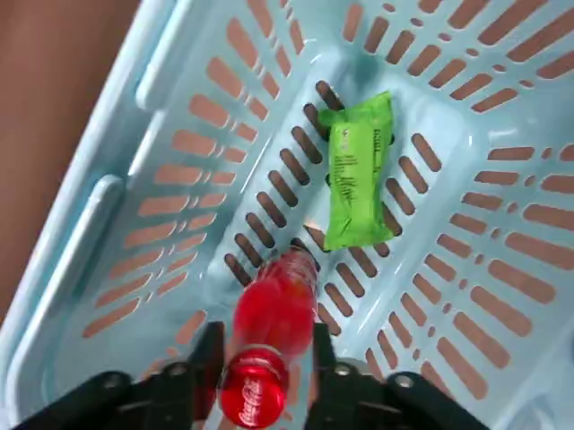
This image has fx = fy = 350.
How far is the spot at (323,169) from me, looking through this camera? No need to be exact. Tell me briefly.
The z-distance from the camera to the spot at (323,169) is 12in.

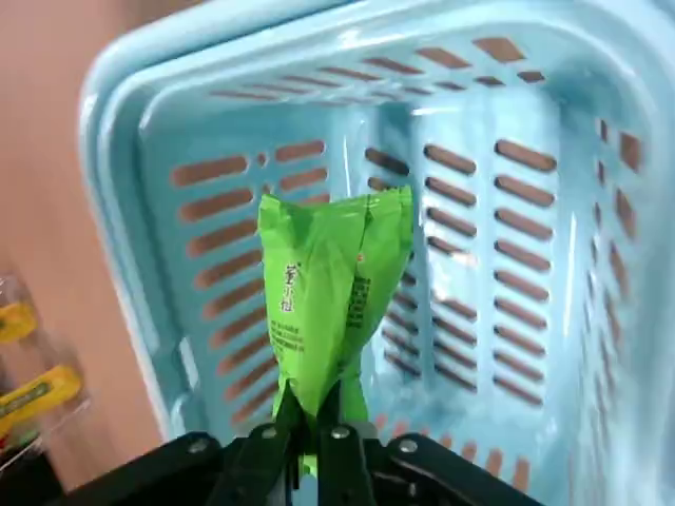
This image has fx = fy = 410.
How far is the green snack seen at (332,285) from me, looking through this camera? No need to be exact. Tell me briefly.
The z-distance from the camera to the green snack seen at (332,285) is 5in.

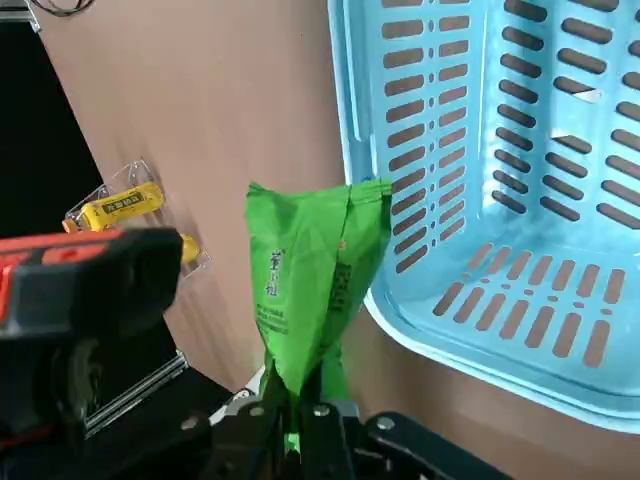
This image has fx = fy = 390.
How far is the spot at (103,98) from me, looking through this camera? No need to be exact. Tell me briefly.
The z-distance from the camera to the spot at (103,98) is 37in.

